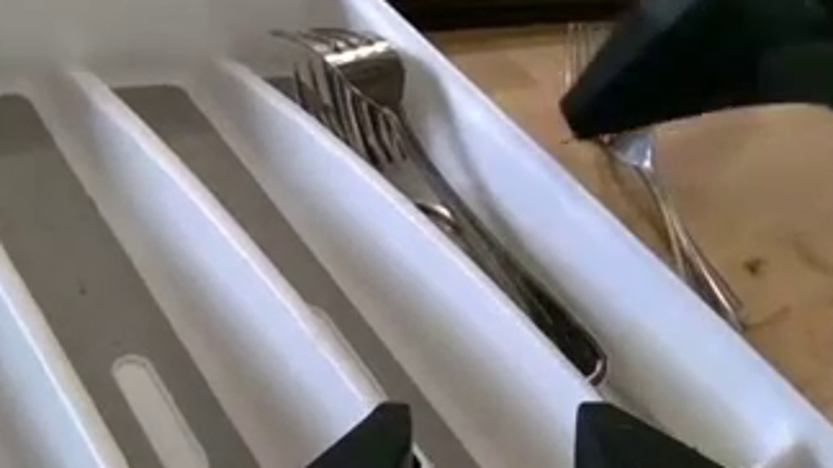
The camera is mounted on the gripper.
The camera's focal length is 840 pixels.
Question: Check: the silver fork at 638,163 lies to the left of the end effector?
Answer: no

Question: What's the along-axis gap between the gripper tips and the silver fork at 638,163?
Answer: 33.6 cm

